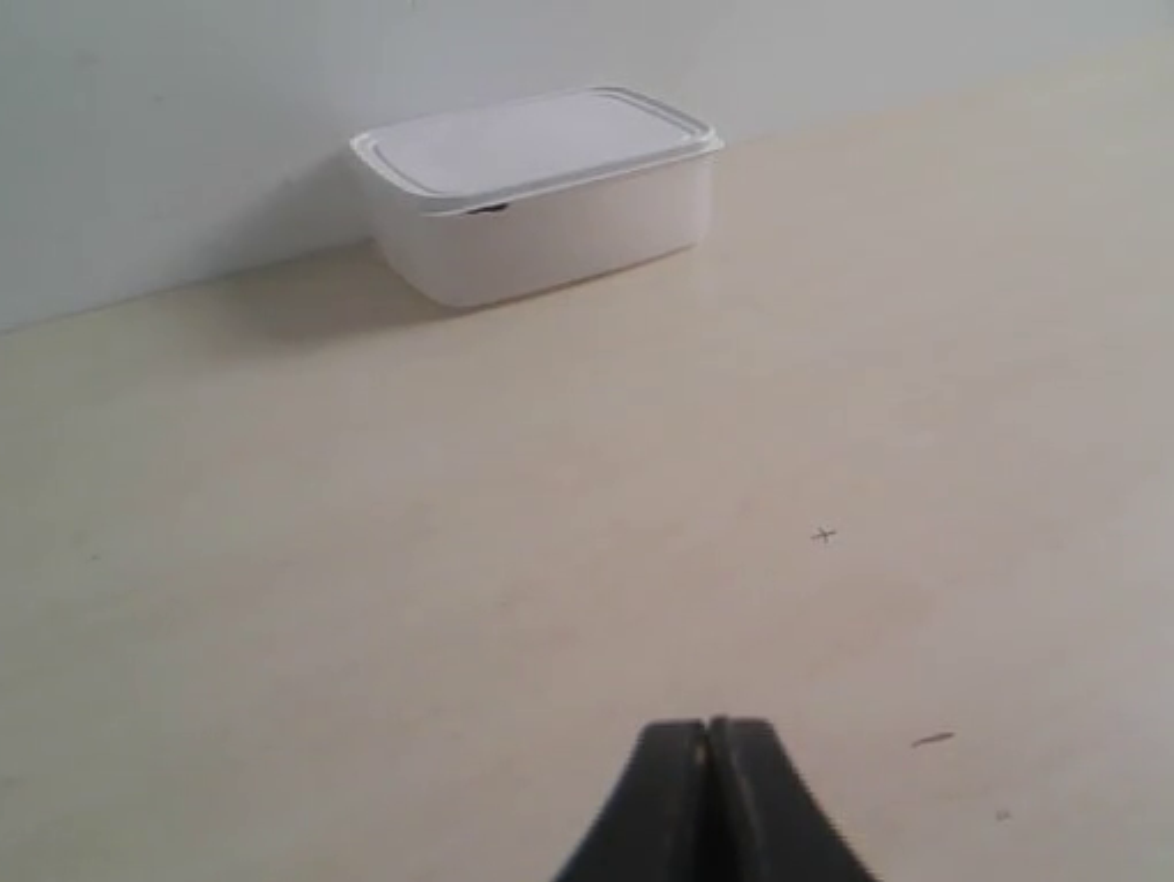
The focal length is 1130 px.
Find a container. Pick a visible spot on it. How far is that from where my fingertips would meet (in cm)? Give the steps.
Where the fingertips would meet: at (711, 803), depth: about 12.0 cm
Container: at (542, 194), depth: about 58.0 cm
Ahead = object depth - fingertip depth = 58.0 - 12.0 = 46.0 cm
Right of the fingertips: about -8.0 cm
Down from the fingertips: about -18.9 cm
Distance = sqrt(ahead^2 + right^2 + down^2) = sqrt(46.0^2 + (-8.0)^2 + (-18.9)^2) = 50.4 cm
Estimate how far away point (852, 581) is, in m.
0.412
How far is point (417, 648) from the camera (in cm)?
39.0
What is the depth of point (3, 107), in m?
0.539
